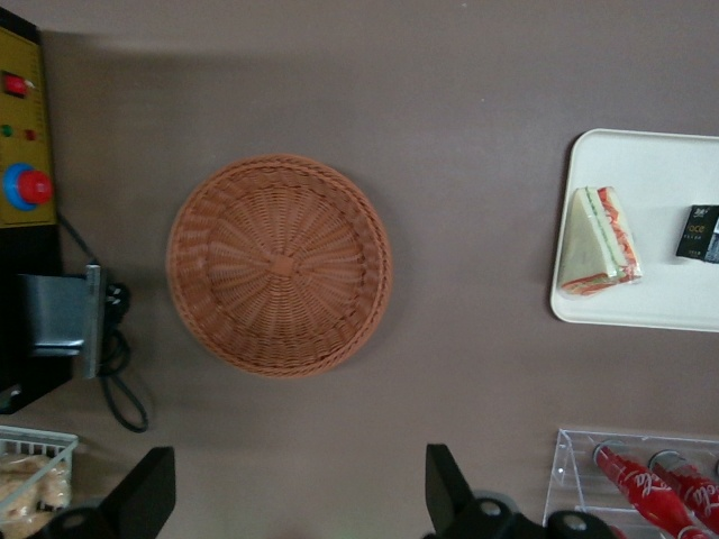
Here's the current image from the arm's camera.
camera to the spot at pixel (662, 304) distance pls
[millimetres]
About 618 millimetres.
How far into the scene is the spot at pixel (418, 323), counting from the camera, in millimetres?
About 631 millimetres from the camera.
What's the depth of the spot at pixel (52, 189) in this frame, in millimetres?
Looks like 587 millimetres.
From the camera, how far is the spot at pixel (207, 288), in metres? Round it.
Its depth is about 0.60 metres.
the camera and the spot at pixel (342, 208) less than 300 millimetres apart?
No
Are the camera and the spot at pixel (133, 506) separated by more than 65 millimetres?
Yes
